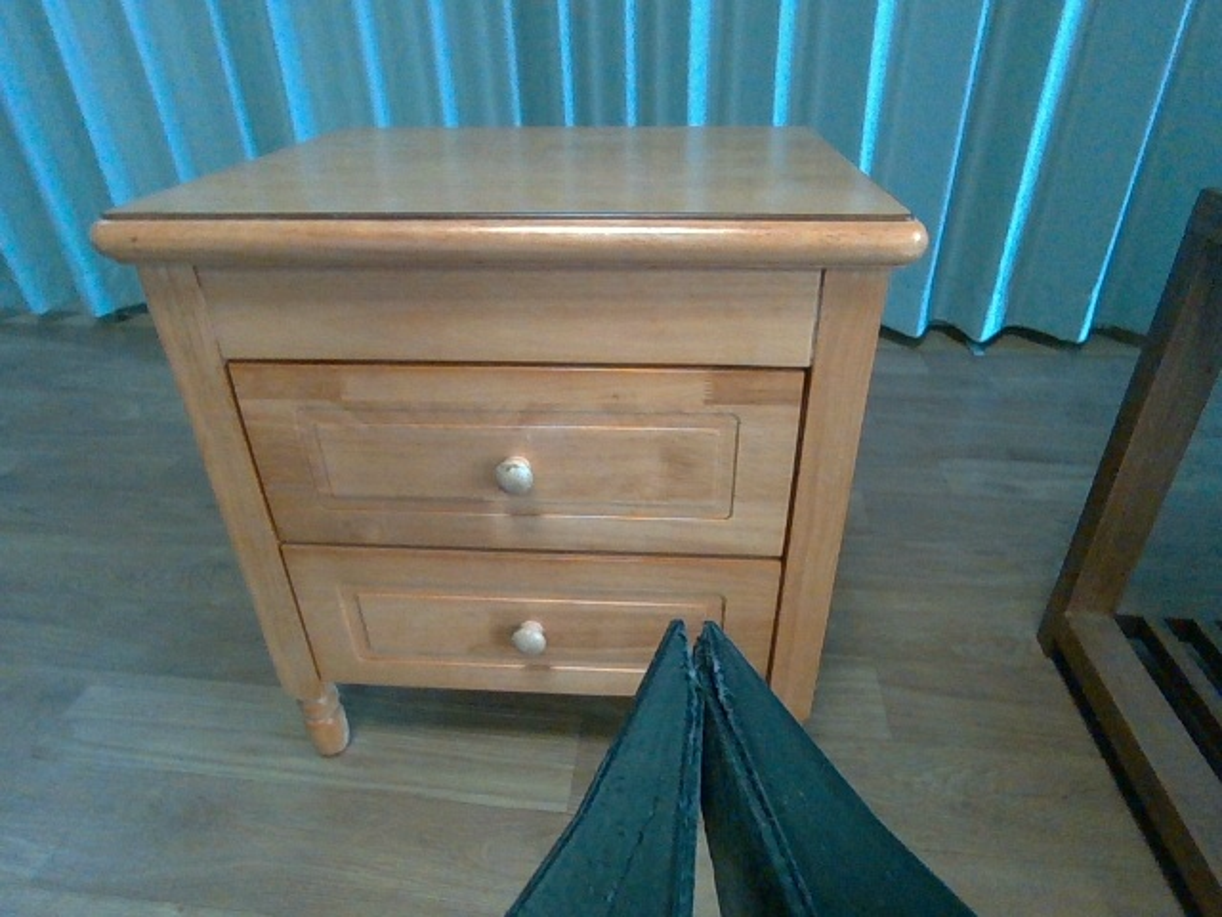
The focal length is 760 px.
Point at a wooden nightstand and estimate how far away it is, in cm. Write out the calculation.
Location: (524, 386)
Edge pixels: (203, 453), (864, 400)
Size in the image = sqrt((864 - 203)^2 + (453 - 400)^2) = 663 px
Real size ≈ 44.3 cm
Depth = focal length * real size / size in the image = 760 * 44.3 / 663 = 50.8 cm
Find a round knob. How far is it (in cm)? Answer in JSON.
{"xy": [527, 639], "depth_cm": 57.5}
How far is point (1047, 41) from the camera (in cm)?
120.2
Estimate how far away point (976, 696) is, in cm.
74.9
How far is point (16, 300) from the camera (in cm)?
173.4
